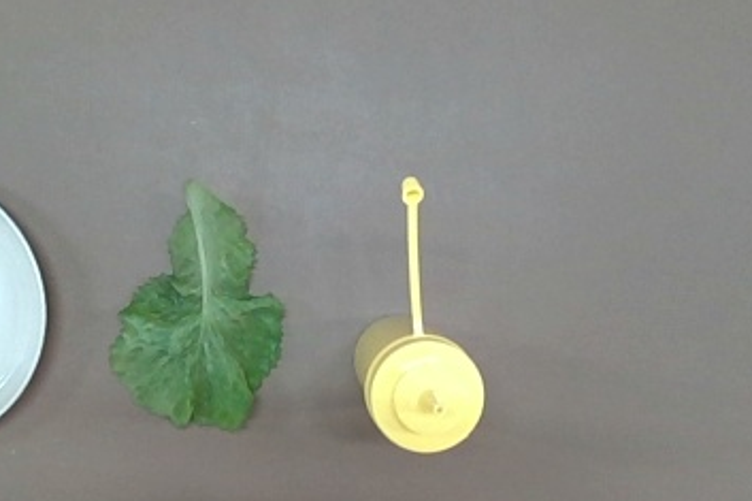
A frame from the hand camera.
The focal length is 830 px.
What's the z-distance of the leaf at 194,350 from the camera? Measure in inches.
Roughly 23.5 inches
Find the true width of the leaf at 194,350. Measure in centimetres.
Roughly 11.0 centimetres
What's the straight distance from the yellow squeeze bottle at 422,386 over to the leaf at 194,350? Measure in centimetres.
Roughly 21.4 centimetres
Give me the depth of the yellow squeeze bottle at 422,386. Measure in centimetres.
Roughly 43.5 centimetres
